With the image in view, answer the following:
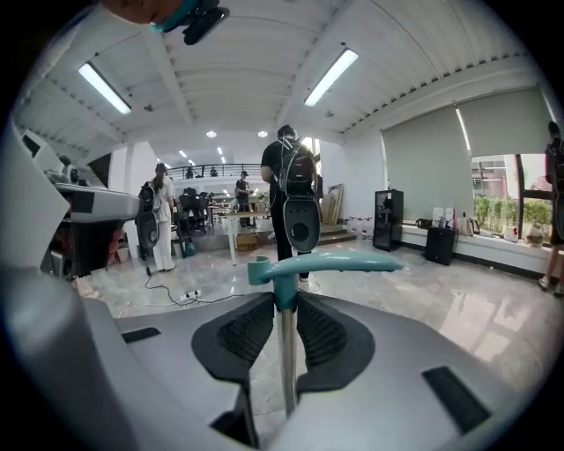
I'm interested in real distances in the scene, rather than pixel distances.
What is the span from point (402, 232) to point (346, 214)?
1647 mm

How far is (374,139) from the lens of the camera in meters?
2.525

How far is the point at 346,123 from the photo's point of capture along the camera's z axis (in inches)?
112.09

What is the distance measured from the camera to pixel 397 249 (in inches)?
83.30

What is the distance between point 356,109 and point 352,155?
1230mm

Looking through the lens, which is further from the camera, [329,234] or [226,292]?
[329,234]

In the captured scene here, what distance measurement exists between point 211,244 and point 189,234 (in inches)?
21.51

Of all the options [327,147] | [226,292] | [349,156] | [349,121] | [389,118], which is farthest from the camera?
[327,147]

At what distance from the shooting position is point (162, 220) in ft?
4.827

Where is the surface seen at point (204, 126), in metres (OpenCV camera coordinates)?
(-1.812, -2.271, 2.340)

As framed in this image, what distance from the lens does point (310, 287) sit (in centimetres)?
127.3

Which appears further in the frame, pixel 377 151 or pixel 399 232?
pixel 377 151

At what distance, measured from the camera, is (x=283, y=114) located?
230.3cm

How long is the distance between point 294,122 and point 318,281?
360.1 cm

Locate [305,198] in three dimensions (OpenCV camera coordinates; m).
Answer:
(0.166, -0.228, 1.072)

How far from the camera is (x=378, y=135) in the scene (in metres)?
2.407

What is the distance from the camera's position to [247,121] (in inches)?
101.90

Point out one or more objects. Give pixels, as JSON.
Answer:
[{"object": "teal grip", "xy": [325, 262]}, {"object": "pole", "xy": [287, 352]}]
